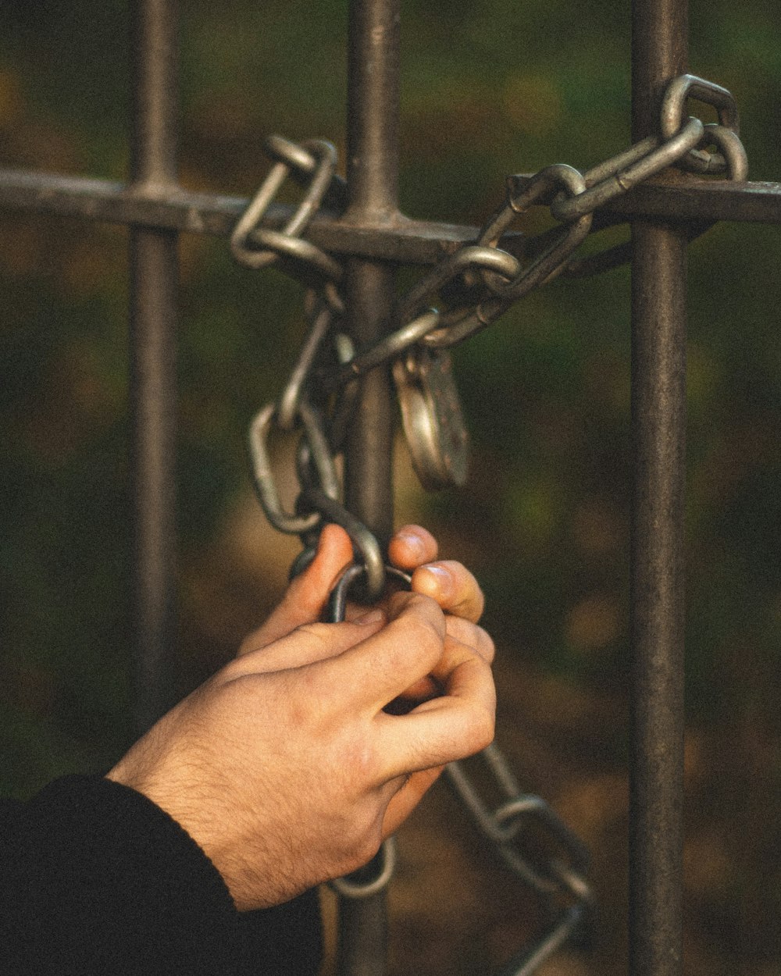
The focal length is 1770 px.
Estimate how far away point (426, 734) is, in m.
0.67
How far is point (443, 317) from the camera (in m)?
0.68
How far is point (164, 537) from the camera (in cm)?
83.0
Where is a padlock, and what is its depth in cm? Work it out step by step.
Location: (432, 417)
Endpoints: (418, 346), (446, 487)
Apparent span = √((446 - 418)² + (487 - 346)²) = 144 px
True span ≈ 5.8 cm
Depth = focal length × true span / apparent span = 1770 × 5.8 / 144 = 71.3 cm
